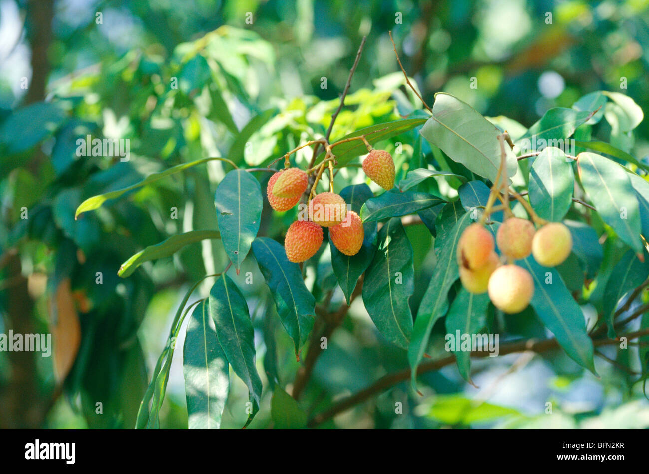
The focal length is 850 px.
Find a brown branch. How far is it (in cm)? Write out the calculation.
Position in the image: (336, 113)
Edge pixels: (302, 197), (366, 36)
Apparent size = sqrt((366 - 302)**2 + (197 - 36)**2) = 173 px
Physical size ~ 14.0 cm
Depth = focal length * physical size / apparent size = 850 * 14.0 / 173 = 68.8 cm
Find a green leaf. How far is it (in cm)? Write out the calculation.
Position in the image: (437, 285)
Edge pixels: (413, 385), (456, 206)
Apparent size = sqrt((456 - 413)**2 + (385 - 206)**2) = 184 px
Physical size ~ 13.0 cm
Depth = focal length * physical size / apparent size = 850 * 13.0 / 184 = 60.1 cm
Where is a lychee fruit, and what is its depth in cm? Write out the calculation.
Position in the image: (510, 288)
Edge pixels: (508, 265), (513, 312)
Apparent size = sqrt((513 - 508)**2 + (312 - 265)**2) = 47 px
Physical size ~ 3.0 cm
Depth = focal length * physical size / apparent size = 850 * 3.0 / 47 = 54.3 cm
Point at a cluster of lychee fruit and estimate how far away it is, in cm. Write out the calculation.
Position in the image: (324, 209)
Edge pixels: (284, 237), (395, 174)
Apparent size = sqrt((395 - 284)**2 + (237 - 174)**2) = 128 px
Physical size ~ 9.9 cm
Depth = focal length * physical size / apparent size = 850 * 9.9 / 128 = 65.7 cm
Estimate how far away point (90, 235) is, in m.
0.98
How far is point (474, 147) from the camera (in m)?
0.65
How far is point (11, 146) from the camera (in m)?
1.01
